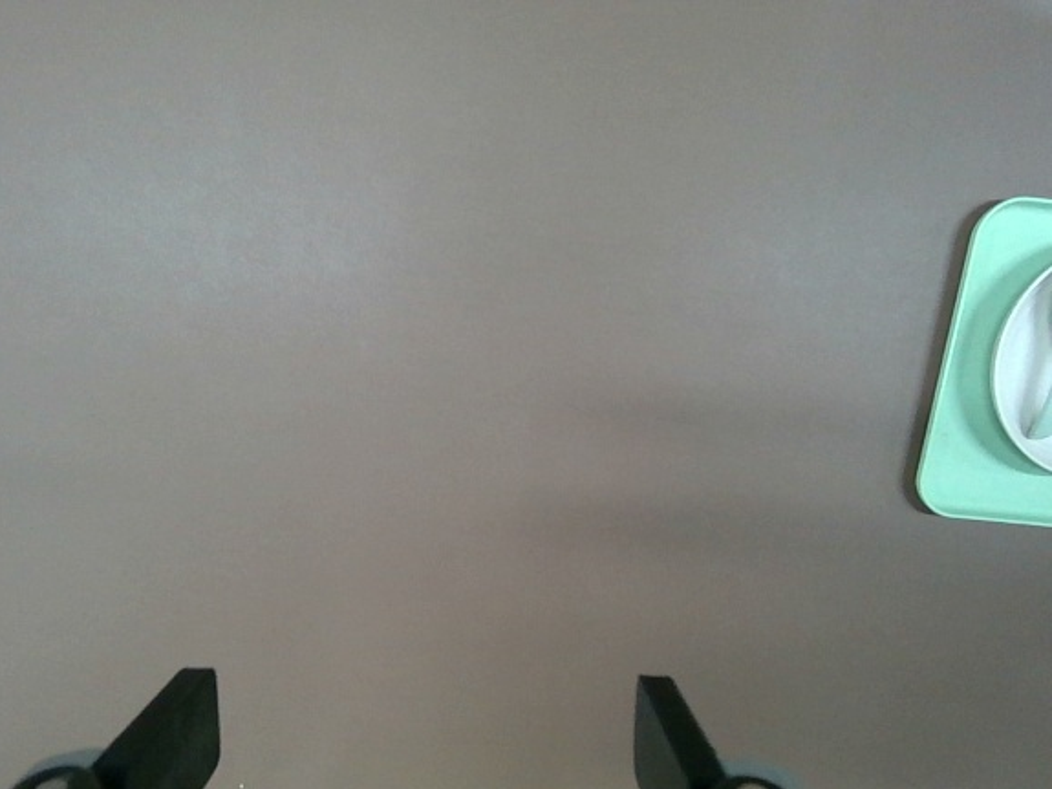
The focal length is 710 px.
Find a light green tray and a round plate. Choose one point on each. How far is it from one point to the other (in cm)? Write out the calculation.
Light green tray: at (972, 475), depth ≈ 60.9 cm
Round plate: at (1021, 370), depth ≈ 58.5 cm
Offset in the image plane ≈ 9.1 cm
Depth offset = 60.9 - 58.5 = 2.4 cm
Straight-line distance = sqrt(offset in the image plane^2 + depth offset^2) = sqrt(9.1^2 + 2.4^2) = 9.4 cm
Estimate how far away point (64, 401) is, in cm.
59.2
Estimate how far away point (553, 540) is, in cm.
61.8
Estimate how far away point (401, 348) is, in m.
0.59
